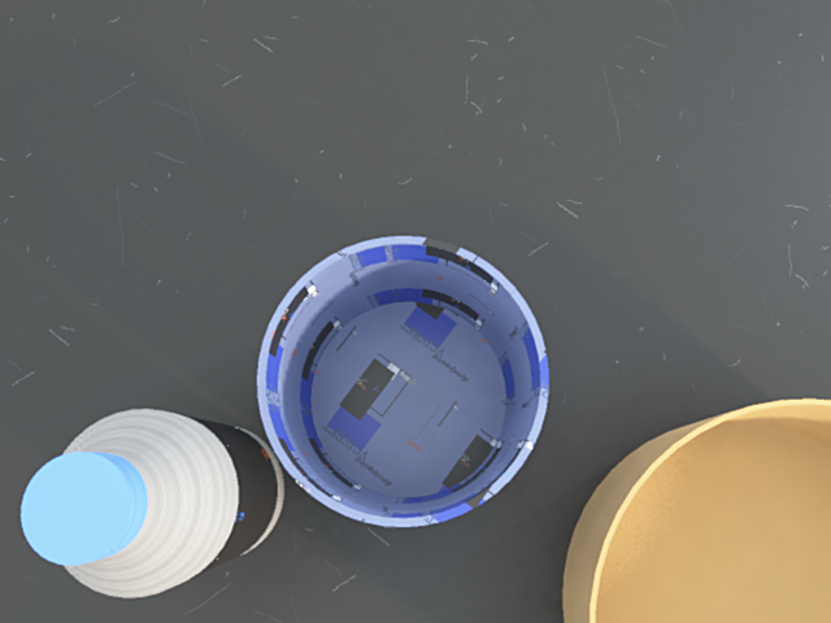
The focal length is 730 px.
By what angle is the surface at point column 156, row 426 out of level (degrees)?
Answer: 58°
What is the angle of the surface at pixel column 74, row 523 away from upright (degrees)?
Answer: 90°
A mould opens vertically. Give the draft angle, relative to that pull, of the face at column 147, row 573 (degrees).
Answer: 32°
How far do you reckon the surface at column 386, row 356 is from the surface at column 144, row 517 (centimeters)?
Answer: 15.4 cm
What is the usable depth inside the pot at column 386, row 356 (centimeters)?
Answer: 8.1 cm
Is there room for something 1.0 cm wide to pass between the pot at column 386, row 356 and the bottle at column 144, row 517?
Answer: yes
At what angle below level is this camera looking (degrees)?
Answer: 78°
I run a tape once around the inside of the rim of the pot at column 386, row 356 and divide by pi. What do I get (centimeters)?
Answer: 9.9 cm
